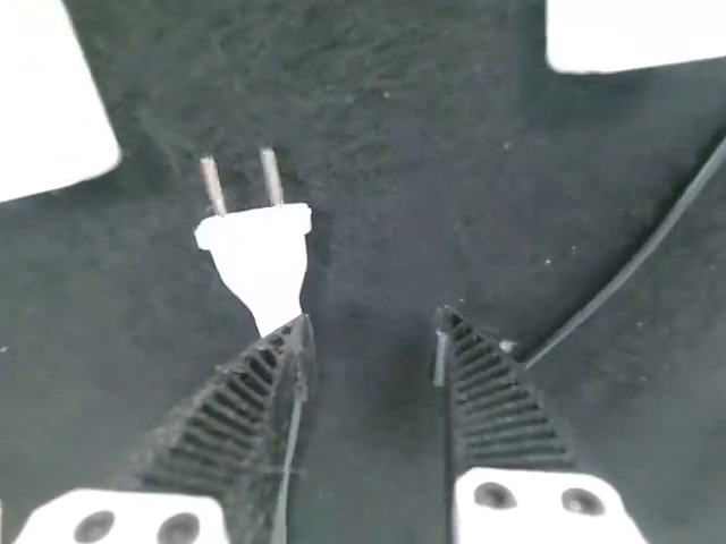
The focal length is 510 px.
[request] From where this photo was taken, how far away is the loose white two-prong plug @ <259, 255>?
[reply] approx. 12.3 centimeters
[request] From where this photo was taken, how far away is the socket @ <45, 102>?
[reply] approx. 9.8 centimeters
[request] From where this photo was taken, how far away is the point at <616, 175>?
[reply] approx. 12.4 centimeters
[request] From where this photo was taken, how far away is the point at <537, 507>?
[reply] approx. 7.2 centimeters
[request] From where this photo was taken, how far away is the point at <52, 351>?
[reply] approx. 13.2 centimeters
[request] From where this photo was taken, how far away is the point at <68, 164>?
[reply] approx. 10.3 centimeters
